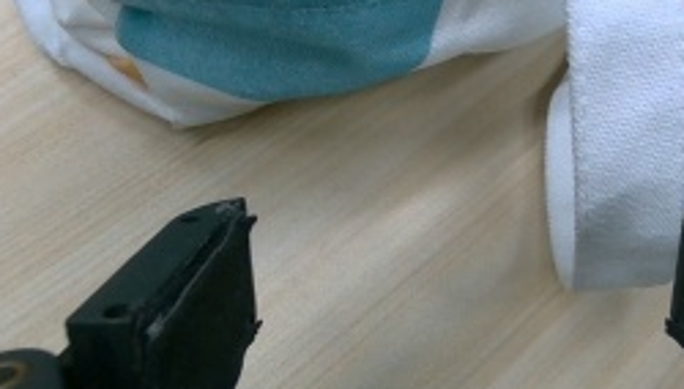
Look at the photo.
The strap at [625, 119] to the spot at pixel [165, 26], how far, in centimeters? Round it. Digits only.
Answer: 11
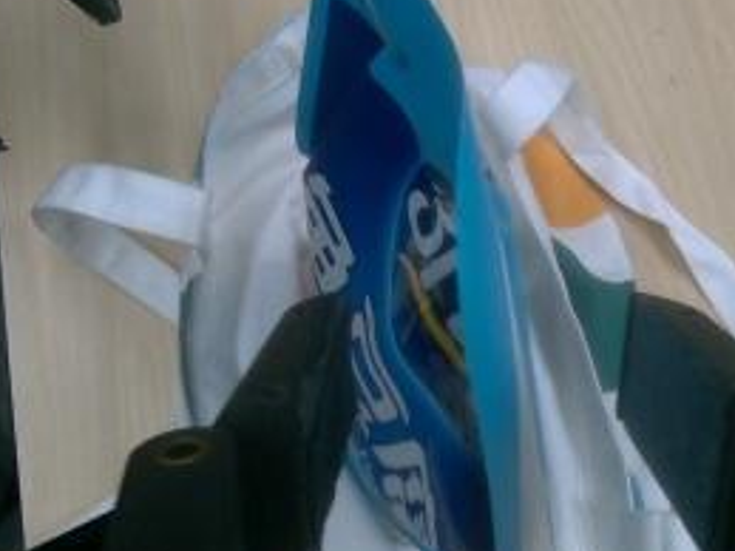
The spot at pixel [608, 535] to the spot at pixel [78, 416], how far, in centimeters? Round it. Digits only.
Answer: 26
